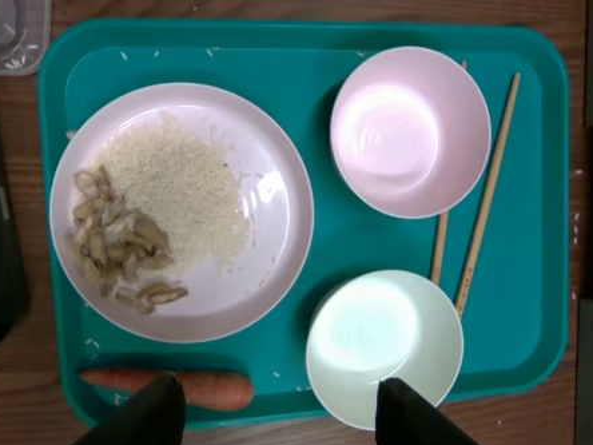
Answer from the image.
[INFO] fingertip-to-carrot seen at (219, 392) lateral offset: Left by 4.6 centimetres.
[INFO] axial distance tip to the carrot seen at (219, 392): 16.8 centimetres.
